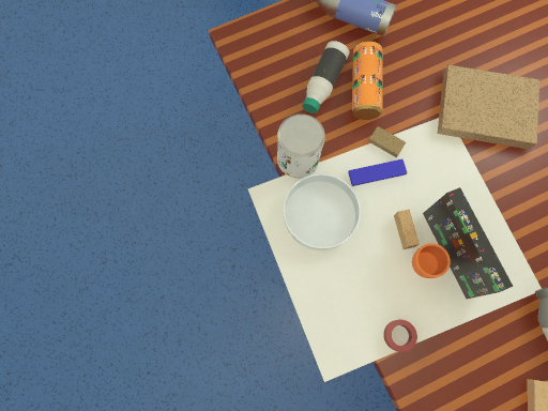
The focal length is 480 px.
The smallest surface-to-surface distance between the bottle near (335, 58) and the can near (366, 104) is 0.007 metres.
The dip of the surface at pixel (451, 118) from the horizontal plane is 0 deg.
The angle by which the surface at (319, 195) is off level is 0 deg.
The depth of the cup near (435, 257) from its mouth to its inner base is 0.037 metres.
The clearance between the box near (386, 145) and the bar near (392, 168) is 0.007 metres.
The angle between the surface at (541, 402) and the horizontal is 1 deg.
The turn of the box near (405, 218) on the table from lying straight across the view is 79 deg.
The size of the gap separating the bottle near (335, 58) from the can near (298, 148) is 0.052 metres.
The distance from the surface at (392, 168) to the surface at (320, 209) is 0.146 metres.
